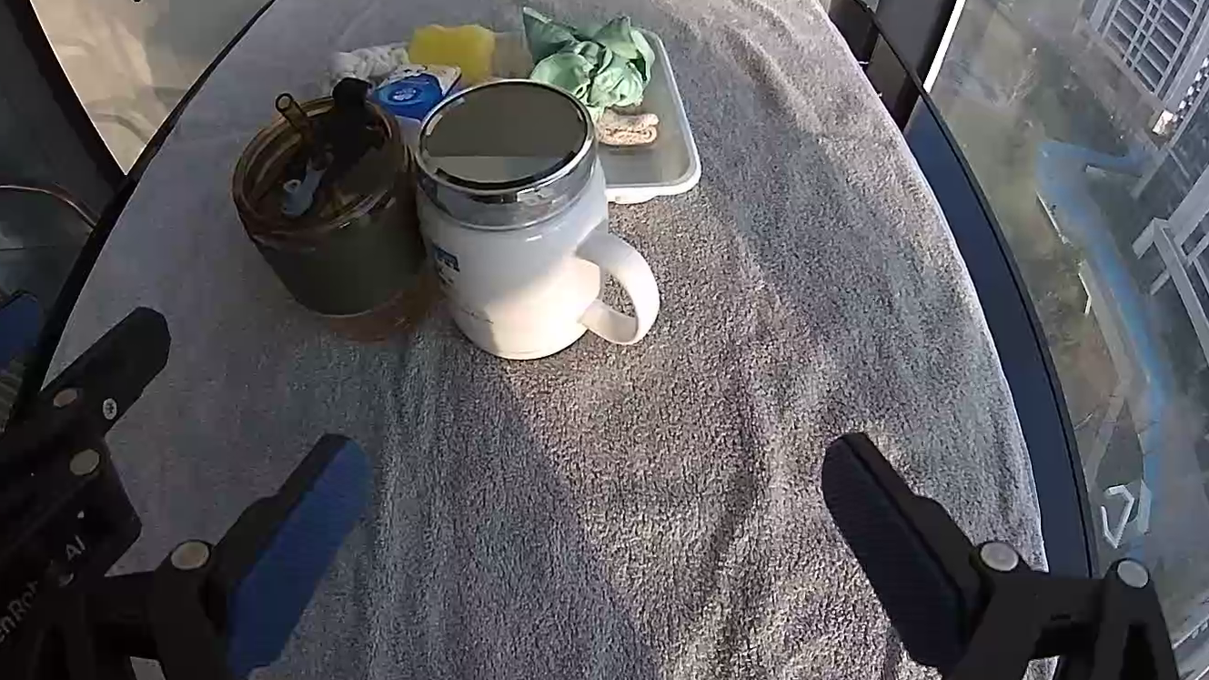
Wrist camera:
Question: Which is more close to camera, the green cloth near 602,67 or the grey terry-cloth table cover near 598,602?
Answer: Pretty sure it's the grey terry-cloth table cover.

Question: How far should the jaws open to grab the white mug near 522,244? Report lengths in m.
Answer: It's about 0.078 m across.

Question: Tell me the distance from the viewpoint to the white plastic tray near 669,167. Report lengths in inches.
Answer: It's about 13.9 in away.

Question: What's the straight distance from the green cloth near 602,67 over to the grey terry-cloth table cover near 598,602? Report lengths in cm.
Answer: About 29.4 cm.

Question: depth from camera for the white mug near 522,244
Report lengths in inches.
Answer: Close to 8.7 in.

